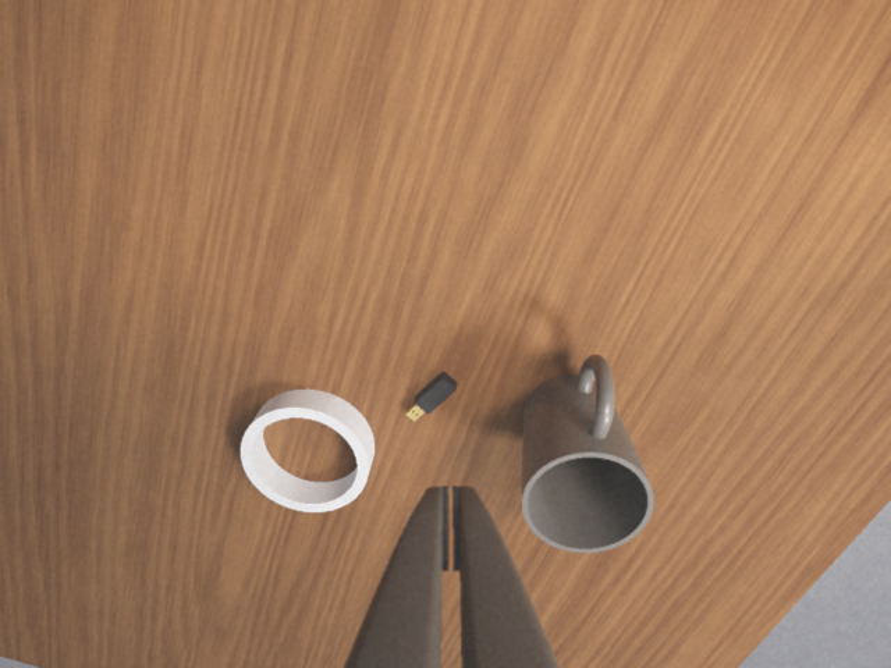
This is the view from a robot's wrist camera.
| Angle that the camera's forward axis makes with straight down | 26° |
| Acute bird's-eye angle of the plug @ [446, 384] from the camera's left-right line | 47° |
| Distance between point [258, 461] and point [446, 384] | 15 centimetres |
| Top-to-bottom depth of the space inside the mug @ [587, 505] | 9 centimetres |
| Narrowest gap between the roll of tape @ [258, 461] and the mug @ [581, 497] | 11 centimetres |
